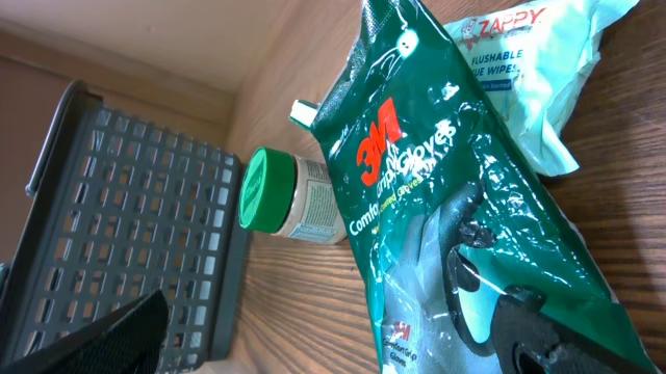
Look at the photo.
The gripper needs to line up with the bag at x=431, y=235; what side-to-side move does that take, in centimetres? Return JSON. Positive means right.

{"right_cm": 4.8}

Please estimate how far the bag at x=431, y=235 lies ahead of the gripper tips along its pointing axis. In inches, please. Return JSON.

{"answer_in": 2.6}

